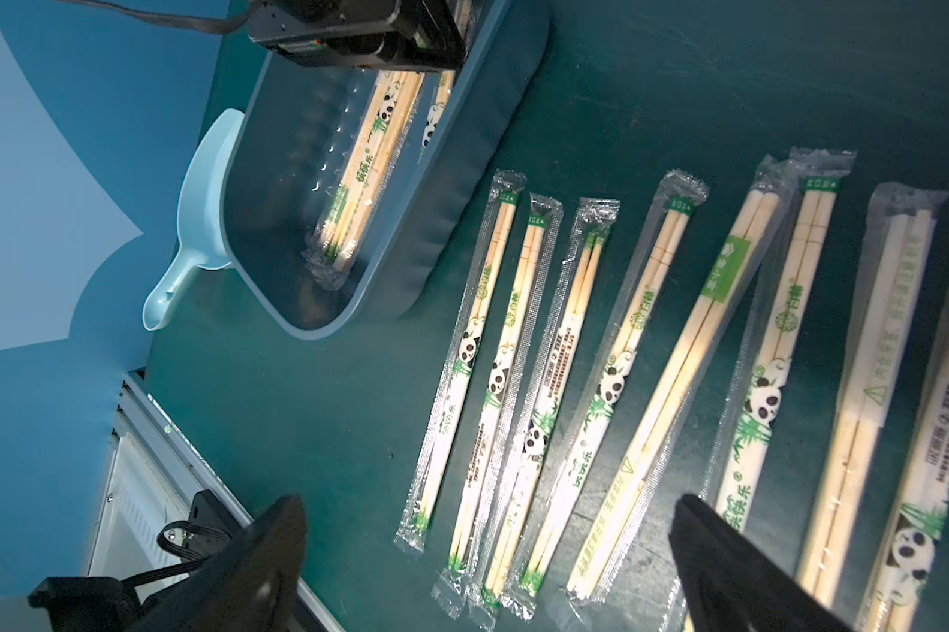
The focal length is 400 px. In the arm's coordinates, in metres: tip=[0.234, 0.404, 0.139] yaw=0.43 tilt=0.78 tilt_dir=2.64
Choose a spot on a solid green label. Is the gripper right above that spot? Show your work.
Solid green label: pixel (729, 268)
Going straight down, the gripper lands at: (609, 442)
Gap right in the image: about 0.057 m
Gap up in the image: about 0.076 m
Image right, in the arm's axes = (cos(yaw), sin(yaw)) = (cos(0.43), sin(0.43)) = (0.909, 0.417)
Image up, in the arm's axes = (-sin(yaw), cos(yaw)) = (-0.417, 0.909)
Move = gap right * image right + gap up * image up = 0.057 * (0.909, 0.417) + 0.076 * (-0.417, 0.909) = (0.020, 0.093) m
Goal = tip + move = (0.234, 0.404) + (0.020, 0.093) = (0.254, 0.497) m
Distance to move = sqrt(0.020^2 + 0.093^2) = 0.095 m
Lined up (within 0.02 m)? 0.095 >= 0.02, so no
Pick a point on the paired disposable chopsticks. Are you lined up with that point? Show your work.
Paired disposable chopsticks: pixel (611, 386)
Going straight down, the gripper lands at: (609, 442)
Gap right in the image: about 0.003 m
Gap up in the image: about 0.026 m
Image right, in the arm's axes = (cos(yaw), sin(yaw)) = (cos(0.43), sin(0.43)) = (0.909, 0.417)
Image up, in the arm's axes = (-sin(yaw), cos(yaw)) = (-0.417, 0.909)
Move = gap right * image right + gap up * image up = 0.003 * (0.909, 0.417) + 0.026 * (-0.417, 0.909) = (-0.008, 0.025) m
Goal = tip + move = (0.234, 0.404) + (-0.008, 0.025) = (0.226, 0.429) m
Distance to move = sqrt((-0.008)^2 + 0.025^2) = 0.026 m
Lined up (within 0.02 m)? 0.026 >= 0.02, so no
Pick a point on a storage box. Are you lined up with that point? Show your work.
Storage box: pixel (457, 202)
Going straight down, the gripper lands at: (609, 442)
Gap right in the image: about -0.077 m
Gap up in the image: about 0.124 m
Image right, in the arm's axes = (cos(yaw), sin(yaw)) = (cos(0.43), sin(0.43)) = (0.909, 0.417)
Image up, in the arm's axes = (-sin(yaw), cos(yaw)) = (-0.417, 0.909)
Move = gap right * image right + gap up * image up = -0.077 * (0.909, 0.417) + 0.124 * (-0.417, 0.909) = (-0.122, 0.081) m
Goal = tip + move = (0.234, 0.404) + (-0.122, 0.081) = (0.112, 0.485) m
Distance to move = sqrt((-0.122)^2 + 0.081^2) = 0.146 m
Lined up (within 0.02 m)? 0.146 >= 0.02, so no
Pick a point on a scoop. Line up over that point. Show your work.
Scoop: pixel (203, 206)
Going straight down, the gripper lands at: (609, 442)
Gap right in the image: about -0.382 m
Gap up in the image: about 0.180 m
Image right, in the arm's axes = (cos(yaw), sin(yaw)) = (cos(0.43), sin(0.43)) = (0.909, 0.417)
Image up, in the arm's axes = (-sin(yaw), cos(yaw)) = (-0.417, 0.909)
Move = gap right * image right + gap up * image up = -0.382 * (0.909, 0.417) + 0.180 * (-0.417, 0.909) = (-0.422, 0.004) m
Goal = tip + move = (0.234, 0.404) + (-0.422, 0.004) = (-0.188, 0.408) m
Distance to move = sqrt((-0.422)^2 + 0.004^2) = 0.422 m
Lined up already (within 0.02 m)? 0.422 >= 0.02, so no
